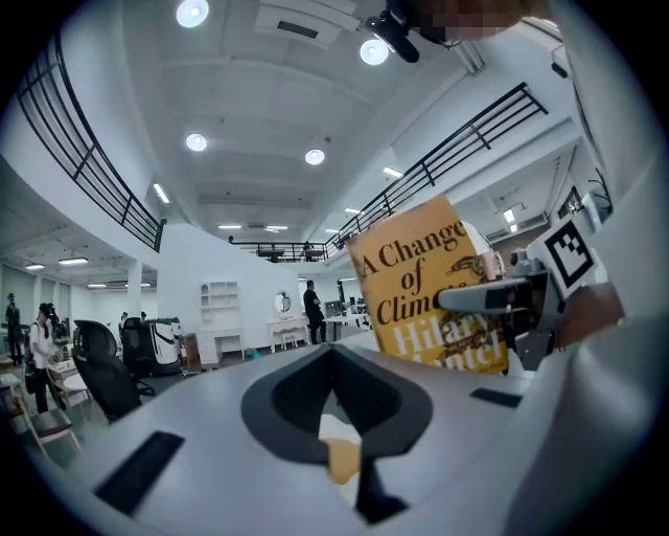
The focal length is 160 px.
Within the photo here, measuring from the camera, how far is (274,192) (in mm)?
6121

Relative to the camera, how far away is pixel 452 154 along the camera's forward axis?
7.722 ft

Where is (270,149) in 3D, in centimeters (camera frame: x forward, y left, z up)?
(417.9, 202.4, 381.4)

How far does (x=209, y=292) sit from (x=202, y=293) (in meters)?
0.20

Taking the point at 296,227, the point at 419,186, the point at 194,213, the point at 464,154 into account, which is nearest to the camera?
the point at 464,154

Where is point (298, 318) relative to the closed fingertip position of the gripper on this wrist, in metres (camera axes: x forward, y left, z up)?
(3.884, 0.925, -1.283)

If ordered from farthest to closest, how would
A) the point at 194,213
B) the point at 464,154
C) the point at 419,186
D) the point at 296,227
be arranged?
the point at 296,227 → the point at 194,213 → the point at 419,186 → the point at 464,154

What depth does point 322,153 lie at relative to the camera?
362.5 centimetres

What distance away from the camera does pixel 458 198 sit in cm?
224.1

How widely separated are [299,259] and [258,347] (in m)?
4.15

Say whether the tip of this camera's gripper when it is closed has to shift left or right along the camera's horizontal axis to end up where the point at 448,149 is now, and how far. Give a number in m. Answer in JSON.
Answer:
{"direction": "right", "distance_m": 2.313}

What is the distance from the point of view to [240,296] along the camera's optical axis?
3.67 m

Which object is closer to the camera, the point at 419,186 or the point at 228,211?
the point at 419,186

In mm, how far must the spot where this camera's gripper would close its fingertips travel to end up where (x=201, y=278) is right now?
4574

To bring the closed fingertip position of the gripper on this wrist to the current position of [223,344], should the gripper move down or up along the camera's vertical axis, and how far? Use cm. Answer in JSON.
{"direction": "down", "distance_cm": 187.1}

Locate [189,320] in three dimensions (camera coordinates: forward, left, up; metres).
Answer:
(2.890, 3.414, -1.260)

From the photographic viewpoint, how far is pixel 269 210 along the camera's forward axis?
23.290 feet

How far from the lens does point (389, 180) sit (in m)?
5.90

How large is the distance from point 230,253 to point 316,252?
371.8 centimetres

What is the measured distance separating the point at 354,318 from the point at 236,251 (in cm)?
347.5

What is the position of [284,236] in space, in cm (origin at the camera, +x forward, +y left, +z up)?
(952.9, 302.7, 199.1)

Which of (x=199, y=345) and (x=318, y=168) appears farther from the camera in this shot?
(x=318, y=168)

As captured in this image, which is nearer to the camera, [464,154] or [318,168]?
[464,154]

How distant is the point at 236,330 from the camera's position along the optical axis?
307.9 centimetres

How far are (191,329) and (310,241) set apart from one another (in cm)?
808.5

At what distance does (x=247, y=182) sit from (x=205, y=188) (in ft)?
5.87

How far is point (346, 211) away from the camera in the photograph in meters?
7.77
